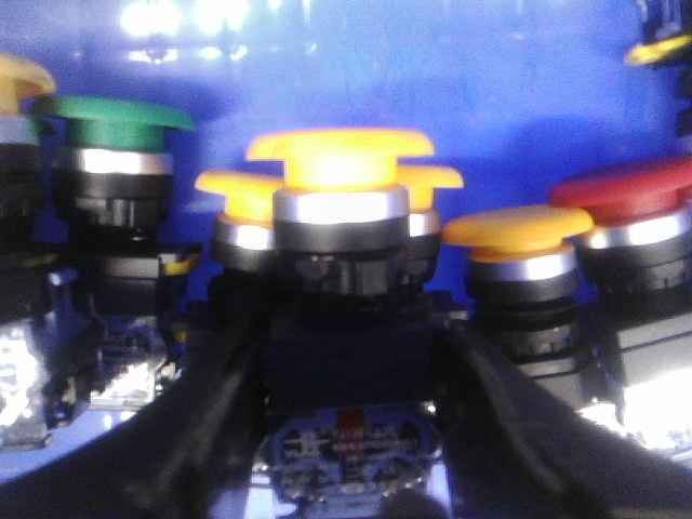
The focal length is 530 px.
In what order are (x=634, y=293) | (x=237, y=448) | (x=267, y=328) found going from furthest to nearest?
1. (x=634, y=293)
2. (x=267, y=328)
3. (x=237, y=448)

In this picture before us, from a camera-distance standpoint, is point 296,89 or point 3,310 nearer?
point 3,310

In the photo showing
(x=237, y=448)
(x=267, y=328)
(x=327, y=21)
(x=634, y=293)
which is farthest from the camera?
(x=327, y=21)

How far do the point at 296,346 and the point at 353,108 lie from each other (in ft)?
0.272

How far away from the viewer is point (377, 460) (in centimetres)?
11.2

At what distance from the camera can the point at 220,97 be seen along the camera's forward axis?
0.159 metres

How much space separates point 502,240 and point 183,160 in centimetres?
9.5

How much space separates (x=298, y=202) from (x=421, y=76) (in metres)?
0.077

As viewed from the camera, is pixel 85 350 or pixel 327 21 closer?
pixel 85 350

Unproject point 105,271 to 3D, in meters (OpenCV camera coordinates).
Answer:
(-0.059, 0.009, 0.130)

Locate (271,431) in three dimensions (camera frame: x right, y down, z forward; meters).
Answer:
(-0.016, 0.041, 0.111)

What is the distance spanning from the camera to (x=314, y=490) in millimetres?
116

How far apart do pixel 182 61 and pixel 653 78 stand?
13.9 cm

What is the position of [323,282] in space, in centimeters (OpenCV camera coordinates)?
(-0.5, 0.9, 10.5)

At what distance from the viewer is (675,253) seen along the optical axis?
13.4 cm

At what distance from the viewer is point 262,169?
160 millimetres

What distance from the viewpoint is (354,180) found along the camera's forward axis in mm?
102

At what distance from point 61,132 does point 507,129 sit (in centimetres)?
12.4

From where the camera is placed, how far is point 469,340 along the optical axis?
0.102m

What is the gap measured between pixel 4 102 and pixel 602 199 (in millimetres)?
135

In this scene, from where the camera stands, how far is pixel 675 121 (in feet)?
0.519

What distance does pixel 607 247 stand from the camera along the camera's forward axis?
137 mm
